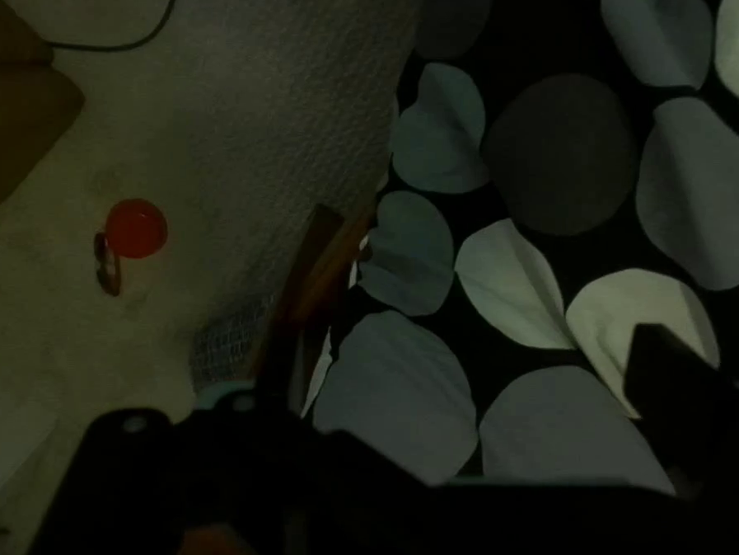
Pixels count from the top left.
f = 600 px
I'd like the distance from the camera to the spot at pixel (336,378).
15.6 inches

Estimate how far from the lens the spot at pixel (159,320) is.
49.6 inches

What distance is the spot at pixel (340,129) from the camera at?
43.7 inches

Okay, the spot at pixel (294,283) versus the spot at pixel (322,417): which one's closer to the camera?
The spot at pixel (322,417)

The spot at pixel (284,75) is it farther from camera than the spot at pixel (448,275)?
Yep

